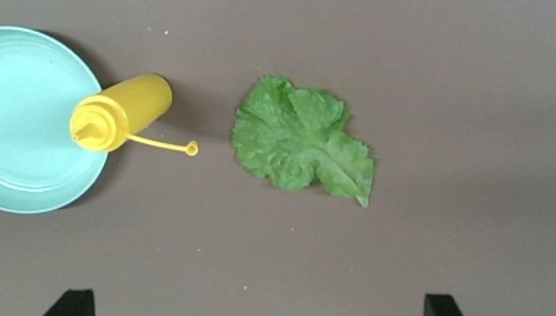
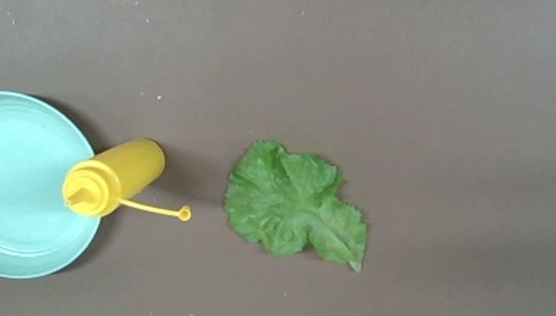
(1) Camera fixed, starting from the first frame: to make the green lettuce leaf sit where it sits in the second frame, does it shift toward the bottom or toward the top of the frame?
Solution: toward the bottom
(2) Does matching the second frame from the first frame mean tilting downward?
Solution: no
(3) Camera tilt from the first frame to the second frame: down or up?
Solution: up
